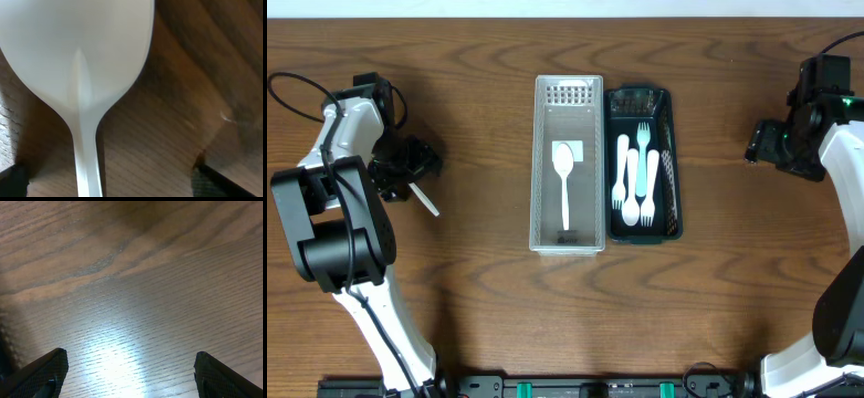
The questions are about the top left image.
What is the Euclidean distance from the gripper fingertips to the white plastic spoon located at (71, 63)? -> 5.6 centimeters
